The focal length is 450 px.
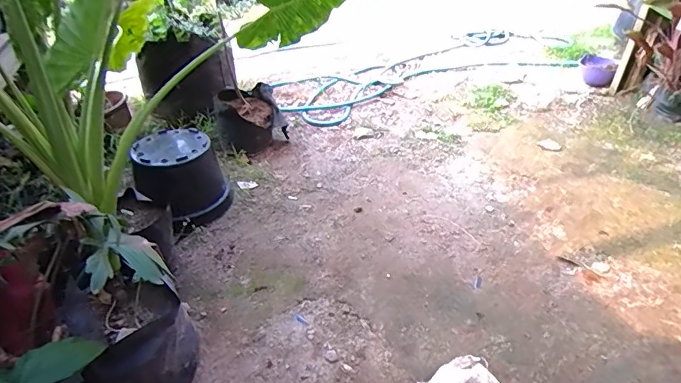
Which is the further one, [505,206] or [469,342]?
[505,206]

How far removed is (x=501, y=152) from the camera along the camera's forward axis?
1749 millimetres

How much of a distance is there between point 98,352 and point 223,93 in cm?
119.7

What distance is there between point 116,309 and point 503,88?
6.161 feet

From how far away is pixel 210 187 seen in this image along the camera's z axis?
56.48 inches

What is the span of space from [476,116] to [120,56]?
1.435 metres

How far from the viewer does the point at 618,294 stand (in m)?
1.187

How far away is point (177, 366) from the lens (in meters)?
0.948

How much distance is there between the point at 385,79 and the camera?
223.5 centimetres

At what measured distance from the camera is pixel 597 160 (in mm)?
1700

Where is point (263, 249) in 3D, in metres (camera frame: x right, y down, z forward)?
(-0.230, 0.172, 1.345)

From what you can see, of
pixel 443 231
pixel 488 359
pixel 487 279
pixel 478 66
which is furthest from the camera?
pixel 478 66

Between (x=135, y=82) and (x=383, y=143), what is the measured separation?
4.551 ft

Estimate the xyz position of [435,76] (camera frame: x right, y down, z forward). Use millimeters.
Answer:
(482, -581, 2302)

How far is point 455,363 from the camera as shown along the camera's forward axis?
3.298 feet

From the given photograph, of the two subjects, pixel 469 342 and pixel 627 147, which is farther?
pixel 627 147

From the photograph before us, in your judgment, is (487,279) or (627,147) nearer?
(487,279)

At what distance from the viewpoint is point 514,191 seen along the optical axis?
156.2 centimetres

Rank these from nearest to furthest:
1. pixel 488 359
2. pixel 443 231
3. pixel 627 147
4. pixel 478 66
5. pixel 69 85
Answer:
pixel 69 85, pixel 488 359, pixel 443 231, pixel 627 147, pixel 478 66

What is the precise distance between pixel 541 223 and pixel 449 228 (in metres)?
0.291

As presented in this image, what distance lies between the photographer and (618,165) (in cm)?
166.9

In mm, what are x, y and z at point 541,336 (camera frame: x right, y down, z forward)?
(481, 347, 1086)

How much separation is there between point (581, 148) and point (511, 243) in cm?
67.7
